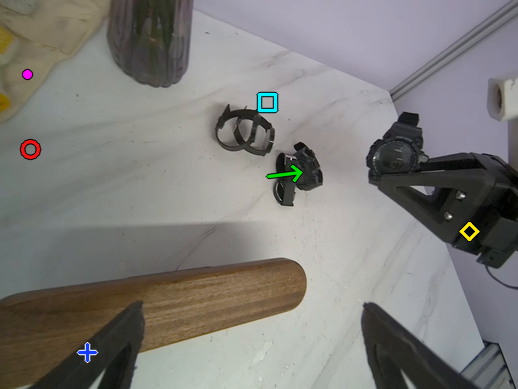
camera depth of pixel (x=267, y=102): 42.5 cm
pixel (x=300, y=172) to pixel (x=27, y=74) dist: 36.5 cm
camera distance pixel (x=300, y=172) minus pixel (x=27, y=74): 14.0 cm
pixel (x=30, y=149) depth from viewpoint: 22.4 cm
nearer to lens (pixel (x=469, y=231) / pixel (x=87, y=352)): pixel (x=87, y=352)
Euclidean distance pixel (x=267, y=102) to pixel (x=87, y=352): 42.4 cm
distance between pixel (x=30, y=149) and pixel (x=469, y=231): 43.4 cm
